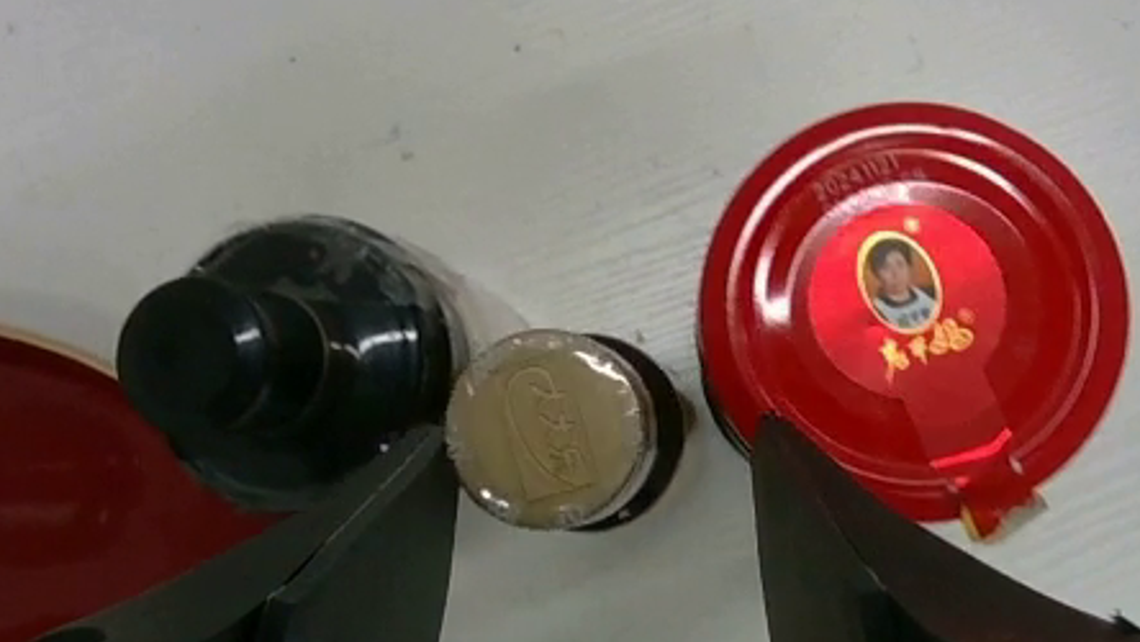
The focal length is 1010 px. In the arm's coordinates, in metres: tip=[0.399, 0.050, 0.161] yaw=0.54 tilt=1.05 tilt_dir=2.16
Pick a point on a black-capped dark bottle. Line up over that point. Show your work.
Black-capped dark bottle: pixel (309, 340)
Going straight down, the gripper lands at: (601, 447)
Offset right in the picture ≈ -0.051 m
Offset up in the picture ≈ 0.019 m
Picture right, in the arm's axes = (cos(yaw), sin(yaw)) = (cos(0.54), sin(0.54)) = (0.858, 0.514)
Picture up, in the arm's axes = (-sin(yaw), cos(yaw)) = (-0.514, 0.858)
Move = offset right * picture right + offset up * picture up = -0.051 * (0.858, 0.514) + 0.019 * (-0.514, 0.858) = (-0.054, -0.010) m
Target = tip + move = (0.399, 0.050) + (-0.054, -0.010) = (0.345, 0.040) m
Distance to move = sqrt((-0.054)^2 + (-0.010)^2) = 0.055 m
Lined up to begin with (within 0.02 m)? 0.055 >= 0.02, so no
